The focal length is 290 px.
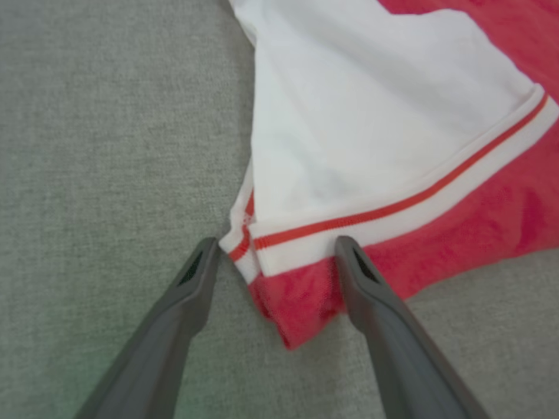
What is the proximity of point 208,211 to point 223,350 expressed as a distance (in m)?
0.049

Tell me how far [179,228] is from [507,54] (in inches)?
7.95

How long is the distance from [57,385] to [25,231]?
0.051m

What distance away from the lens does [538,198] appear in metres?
0.133

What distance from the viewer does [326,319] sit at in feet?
0.330

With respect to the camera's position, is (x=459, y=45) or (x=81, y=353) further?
(x=459, y=45)

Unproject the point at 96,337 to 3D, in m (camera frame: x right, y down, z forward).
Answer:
(-0.055, 0.039, 0.085)

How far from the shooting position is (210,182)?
4.46 inches

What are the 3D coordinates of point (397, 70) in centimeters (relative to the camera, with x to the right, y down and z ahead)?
(5.7, -6.8, 14.0)

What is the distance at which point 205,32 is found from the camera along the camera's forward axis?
0.133 meters

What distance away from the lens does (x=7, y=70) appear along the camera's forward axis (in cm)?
10.9

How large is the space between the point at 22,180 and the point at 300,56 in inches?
4.92

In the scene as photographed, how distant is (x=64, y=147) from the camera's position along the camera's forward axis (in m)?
0.107

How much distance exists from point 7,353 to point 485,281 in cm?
17.6

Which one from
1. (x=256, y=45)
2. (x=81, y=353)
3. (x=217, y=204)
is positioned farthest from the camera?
(x=256, y=45)

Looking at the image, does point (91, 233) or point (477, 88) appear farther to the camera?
point (477, 88)

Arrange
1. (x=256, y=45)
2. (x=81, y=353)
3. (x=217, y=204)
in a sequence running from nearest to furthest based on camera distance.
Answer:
(x=81, y=353), (x=217, y=204), (x=256, y=45)

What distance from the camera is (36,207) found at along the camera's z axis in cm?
9.8

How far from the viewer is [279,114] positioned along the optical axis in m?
0.120

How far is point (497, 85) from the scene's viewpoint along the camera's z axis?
0.498 feet

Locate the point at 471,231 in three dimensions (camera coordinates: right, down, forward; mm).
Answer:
(80, 9, 123)

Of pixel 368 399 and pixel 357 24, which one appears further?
pixel 357 24

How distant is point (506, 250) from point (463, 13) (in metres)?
0.139
